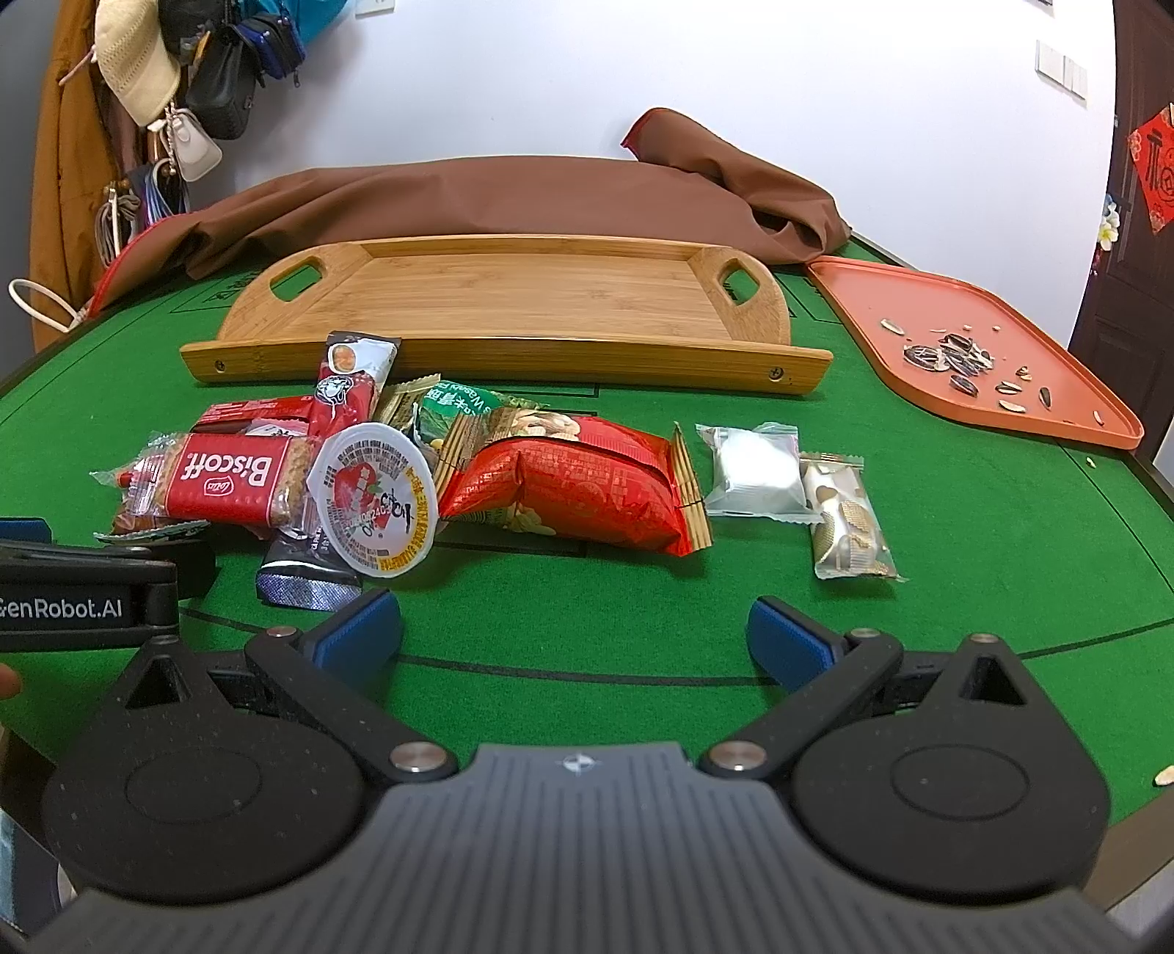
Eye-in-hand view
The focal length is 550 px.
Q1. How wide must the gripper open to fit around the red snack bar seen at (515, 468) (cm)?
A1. That'd be about 4.1 centimeters.

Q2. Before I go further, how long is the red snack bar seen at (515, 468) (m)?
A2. I'd guess 0.091 meters.

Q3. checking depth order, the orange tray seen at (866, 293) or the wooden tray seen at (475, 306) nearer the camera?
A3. It's the wooden tray.

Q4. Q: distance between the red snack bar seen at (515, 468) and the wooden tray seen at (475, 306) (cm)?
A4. They're about 22.3 centimeters apart.

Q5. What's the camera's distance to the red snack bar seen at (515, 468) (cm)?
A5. Around 16.7 centimeters.

